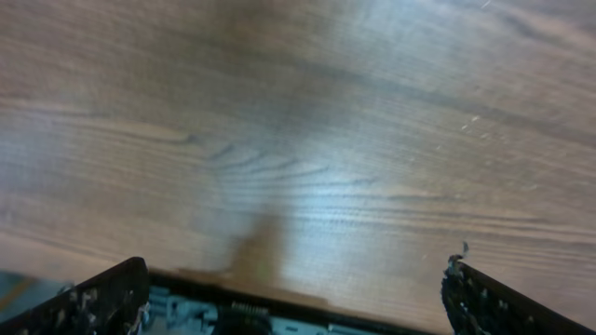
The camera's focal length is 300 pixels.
* **camera-nearest of the surface at column 444, row 125 and the surface at column 392, row 284:** the surface at column 444, row 125
* **camera-nearest of the surface at column 335, row 317 and the surface at column 564, row 245:** the surface at column 564, row 245
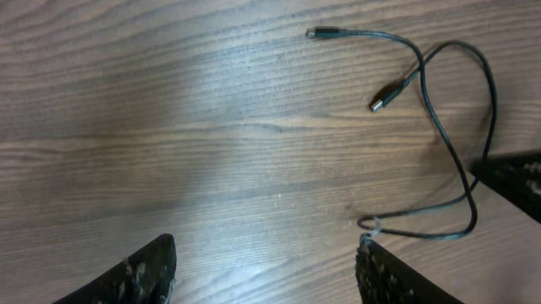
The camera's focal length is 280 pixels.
* **camera-nearest of the surface at column 255, row 72 and the surface at column 384, row 239:** the surface at column 255, row 72
